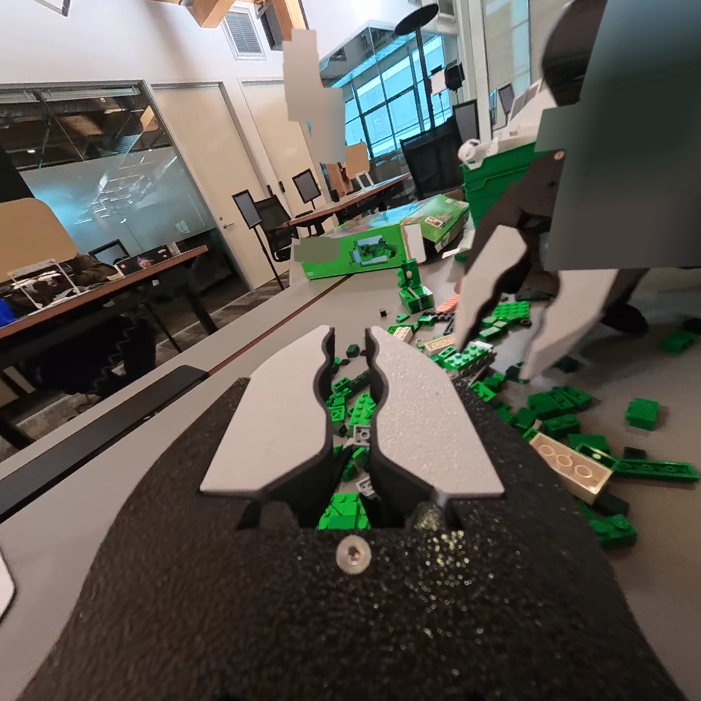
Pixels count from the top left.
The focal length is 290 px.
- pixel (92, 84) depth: 2.802 m
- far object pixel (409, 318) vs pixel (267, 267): pixel (267, 267)
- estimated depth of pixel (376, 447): 0.073 m
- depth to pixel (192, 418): 0.328 m
